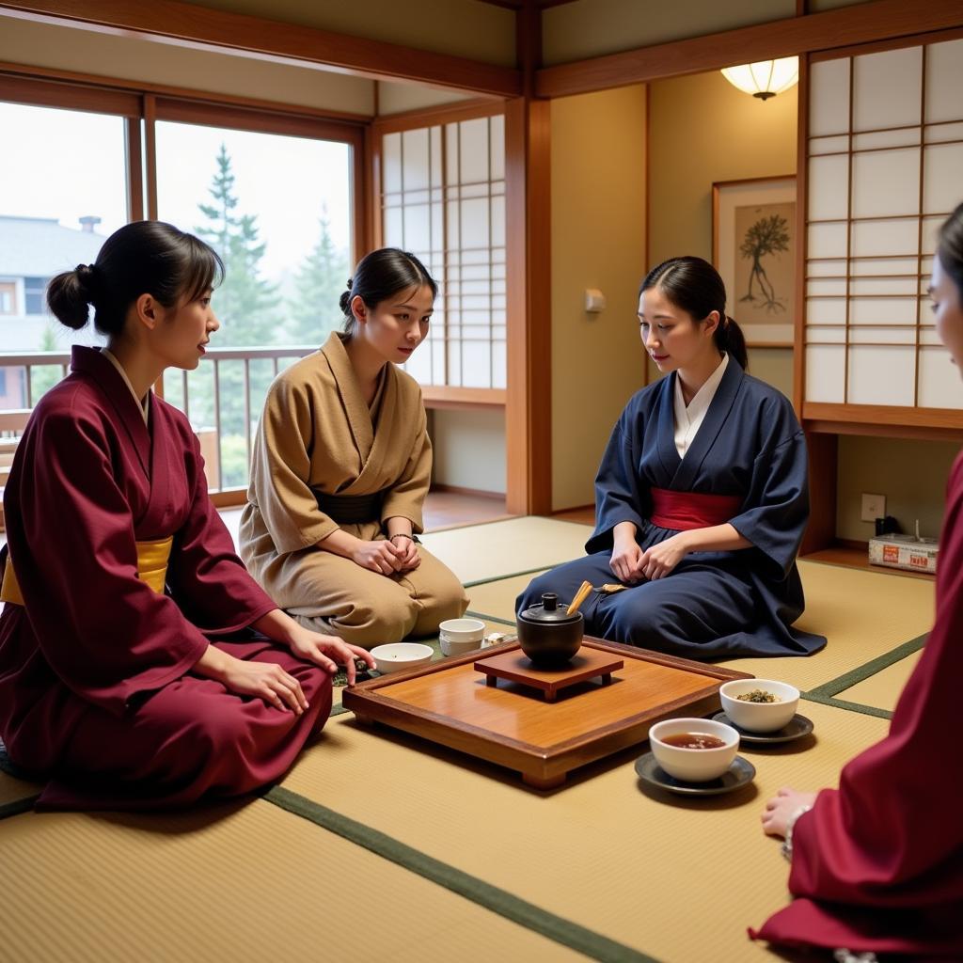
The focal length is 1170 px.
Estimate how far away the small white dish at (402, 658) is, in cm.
316.4
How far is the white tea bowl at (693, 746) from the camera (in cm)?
235.4
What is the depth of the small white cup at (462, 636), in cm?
332.4
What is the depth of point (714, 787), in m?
2.40
